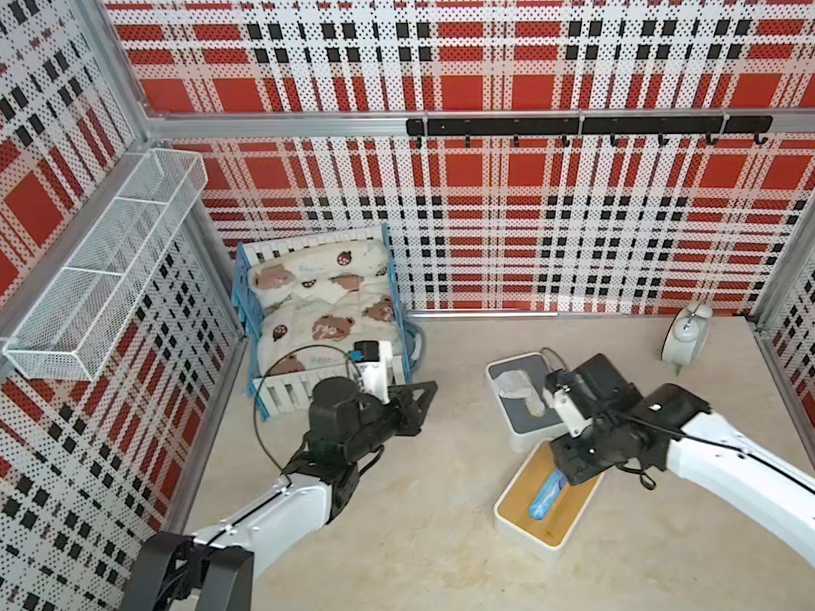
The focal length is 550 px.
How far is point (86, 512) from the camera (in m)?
0.796
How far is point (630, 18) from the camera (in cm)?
80.8
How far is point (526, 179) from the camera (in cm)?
102.8
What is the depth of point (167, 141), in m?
0.939
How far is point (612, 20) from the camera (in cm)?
81.3
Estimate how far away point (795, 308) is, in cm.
116.2
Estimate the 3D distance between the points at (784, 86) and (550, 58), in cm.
38.4
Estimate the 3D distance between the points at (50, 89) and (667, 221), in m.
1.022
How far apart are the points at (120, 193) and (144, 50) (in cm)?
22.8
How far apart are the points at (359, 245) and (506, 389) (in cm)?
41.3
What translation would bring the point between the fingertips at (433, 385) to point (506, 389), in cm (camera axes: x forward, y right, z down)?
15.0, 12.0, 1.1
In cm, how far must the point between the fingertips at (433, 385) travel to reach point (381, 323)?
29.7
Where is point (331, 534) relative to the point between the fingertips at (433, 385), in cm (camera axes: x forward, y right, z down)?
5.6, -17.5, 24.9
